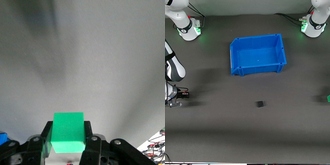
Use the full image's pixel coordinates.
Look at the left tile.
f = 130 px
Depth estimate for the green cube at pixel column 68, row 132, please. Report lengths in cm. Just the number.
13.6
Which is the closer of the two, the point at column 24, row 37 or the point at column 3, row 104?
point at column 24, row 37
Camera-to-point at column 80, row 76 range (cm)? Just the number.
26.4
